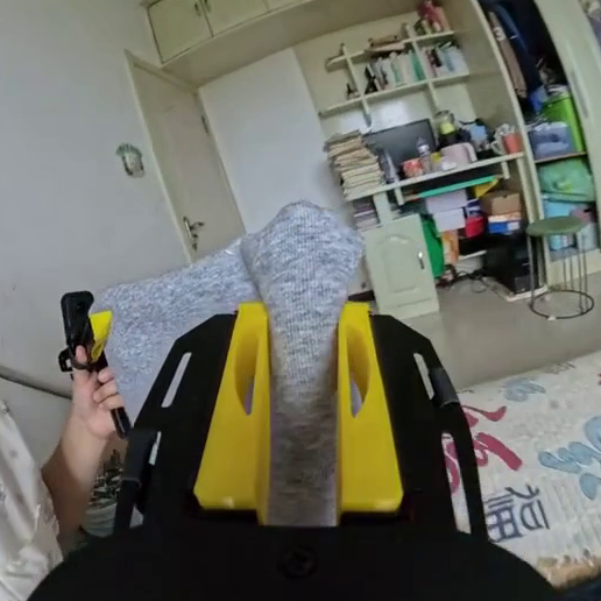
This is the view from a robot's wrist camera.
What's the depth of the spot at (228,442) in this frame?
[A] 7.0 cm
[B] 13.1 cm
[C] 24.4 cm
[A] 7.0 cm

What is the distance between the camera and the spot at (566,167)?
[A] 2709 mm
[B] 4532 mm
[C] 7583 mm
[A] 2709 mm

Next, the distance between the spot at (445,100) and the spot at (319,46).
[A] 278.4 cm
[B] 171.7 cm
[B] 171.7 cm

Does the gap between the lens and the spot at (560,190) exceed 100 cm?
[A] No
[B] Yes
[B] Yes

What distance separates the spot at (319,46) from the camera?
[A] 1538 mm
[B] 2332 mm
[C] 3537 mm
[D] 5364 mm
[C] 3537 mm

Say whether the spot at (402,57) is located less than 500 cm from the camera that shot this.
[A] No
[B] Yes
[B] Yes

